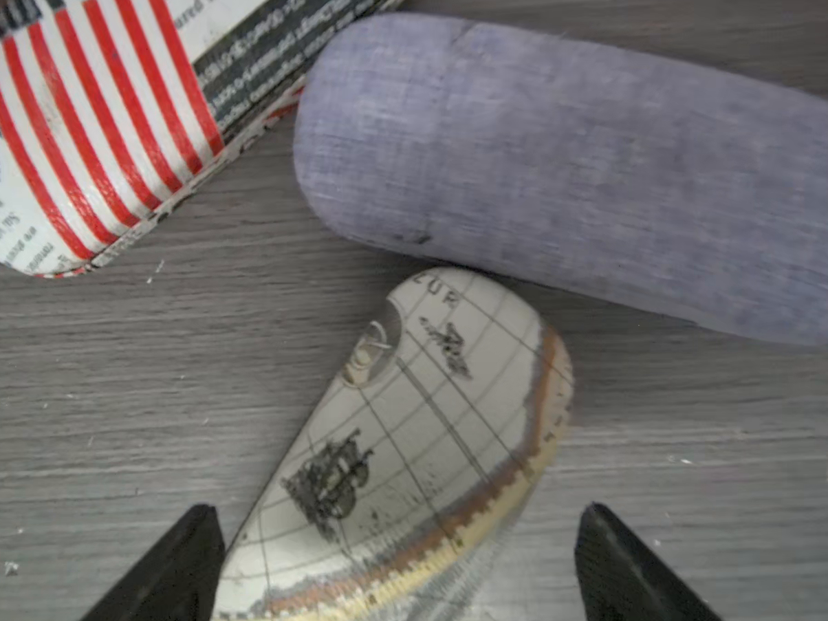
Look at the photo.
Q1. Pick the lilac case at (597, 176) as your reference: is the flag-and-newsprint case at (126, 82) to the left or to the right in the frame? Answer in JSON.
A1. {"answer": "left"}

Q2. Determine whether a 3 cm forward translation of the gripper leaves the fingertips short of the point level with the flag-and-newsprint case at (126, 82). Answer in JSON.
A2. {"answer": true}

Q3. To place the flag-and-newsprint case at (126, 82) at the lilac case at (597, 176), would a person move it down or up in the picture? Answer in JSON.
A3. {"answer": "down"}

